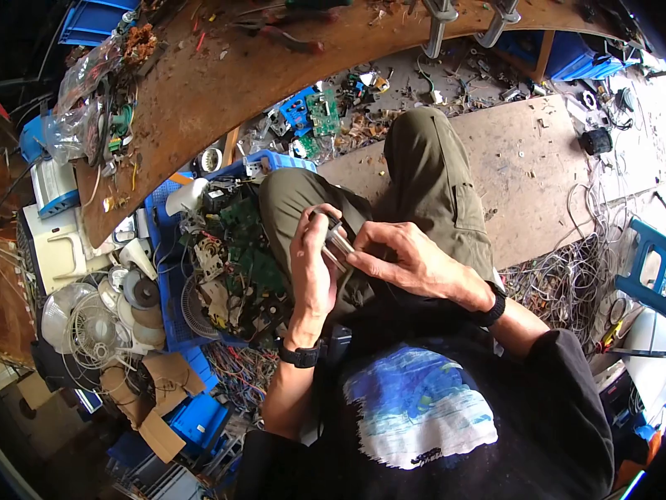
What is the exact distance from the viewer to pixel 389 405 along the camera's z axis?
24.2 cm

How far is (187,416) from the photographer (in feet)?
4.65

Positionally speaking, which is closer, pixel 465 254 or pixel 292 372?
pixel 292 372

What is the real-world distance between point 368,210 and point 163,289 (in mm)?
942

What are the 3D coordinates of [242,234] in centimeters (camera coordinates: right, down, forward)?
(-24.0, -4.3, 65.1)

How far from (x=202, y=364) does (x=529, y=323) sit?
5.853ft

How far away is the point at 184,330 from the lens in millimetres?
1065

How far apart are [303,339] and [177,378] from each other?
1.38m

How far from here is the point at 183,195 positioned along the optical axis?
688 millimetres

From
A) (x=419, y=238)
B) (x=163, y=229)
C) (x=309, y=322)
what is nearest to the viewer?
(x=419, y=238)

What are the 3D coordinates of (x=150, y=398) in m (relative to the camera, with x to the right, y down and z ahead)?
(-1.301, 1.084, 1.258)

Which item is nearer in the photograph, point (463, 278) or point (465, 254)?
point (463, 278)

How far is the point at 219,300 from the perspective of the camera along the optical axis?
2.057 ft

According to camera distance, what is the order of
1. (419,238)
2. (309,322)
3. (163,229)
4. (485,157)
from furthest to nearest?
(163,229), (485,157), (309,322), (419,238)

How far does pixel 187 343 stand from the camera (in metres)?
1.14

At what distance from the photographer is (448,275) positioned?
26.6 centimetres

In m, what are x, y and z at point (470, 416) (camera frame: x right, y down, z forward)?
(0.144, 0.171, 0.194)

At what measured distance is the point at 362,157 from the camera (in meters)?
0.92

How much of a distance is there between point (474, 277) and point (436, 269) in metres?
0.07

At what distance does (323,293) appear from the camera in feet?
0.97

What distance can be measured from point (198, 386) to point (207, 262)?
105.7cm

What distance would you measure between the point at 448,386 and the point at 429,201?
27.6 cm
